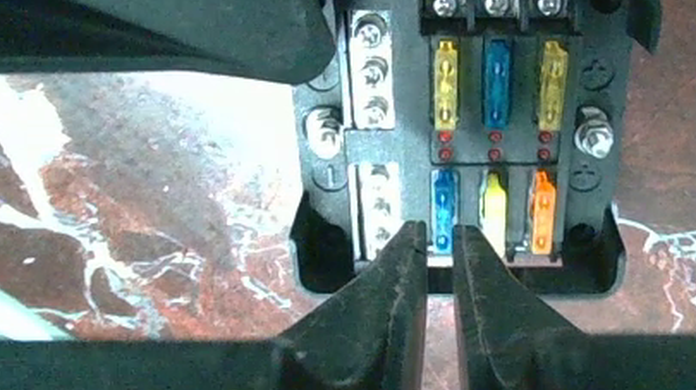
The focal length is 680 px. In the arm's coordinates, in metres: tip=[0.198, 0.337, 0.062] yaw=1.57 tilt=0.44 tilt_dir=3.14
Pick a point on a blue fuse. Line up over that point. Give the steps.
Blue fuse: pixel (499, 52)
Where the gripper would land: (422, 180)
Gap right in the picture ≈ 0.018 m
Gap up in the picture ≈ 0.035 m
Picture right, in the arm's axes = (cos(yaw), sin(yaw)) = (cos(1.57), sin(1.57)) = (0.001, 1.000)
Picture up, in the arm's axes = (-sin(yaw), cos(yaw)) = (-1.000, 0.001)
Move = gap right × picture right + gap up × picture up = 0.018 × (0.001, 1.000) + 0.035 × (-1.000, 0.001) = (-0.035, 0.018) m
Target = tip + move = (0.198, 0.337) + (-0.035, 0.018) = (0.163, 0.355) m
Length of the move = √((-0.035)² + 0.018²) = 0.039 m
Lined up before the move (within 0.02 m)? 0.039 ≥ 0.02, so no
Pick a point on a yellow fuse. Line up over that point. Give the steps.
Yellow fuse: pixel (552, 71)
Where the gripper would land: (422, 180)
Gap right in the picture ≈ 0.030 m
Gap up in the picture ≈ 0.031 m
Picture right, in the arm's axes = (cos(yaw), sin(yaw)) = (cos(1.57), sin(1.57)) = (0.001, 1.000)
Picture up, in the arm's axes = (-sin(yaw), cos(yaw)) = (-1.000, 0.001)
Move = gap right × picture right + gap up × picture up = 0.030 × (0.001, 1.000) + 0.031 × (-1.000, 0.001) = (-0.031, 0.030) m
Target = tip + move = (0.198, 0.337) + (-0.031, 0.030) = (0.167, 0.367) m
Length of the move = √((-0.031)² + 0.030²) = 0.043 m
Lined up before the move (within 0.02 m)? 0.043 ≥ 0.02, so no
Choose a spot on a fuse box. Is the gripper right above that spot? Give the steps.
Fuse box: pixel (468, 100)
Where the gripper would land: (422, 180)
Gap right in the picture ≈ 0.011 m
Gap up in the picture ≈ 0.022 m
Picture right, in the arm's axes = (cos(yaw), sin(yaw)) = (cos(1.57), sin(1.57)) = (0.001, 1.000)
Picture up, in the arm's axes = (-sin(yaw), cos(yaw)) = (-1.000, 0.001)
Move = gap right × picture right + gap up × picture up = 0.011 × (0.001, 1.000) + 0.022 × (-1.000, 0.001) = (-0.022, 0.011) m
Target = tip + move = (0.198, 0.337) + (-0.022, 0.011) = (0.176, 0.348) m
Length of the move = √((-0.022)² + 0.011²) = 0.025 m
Lined up (within 0.02 m)? 0.025 ≥ 0.02, so no
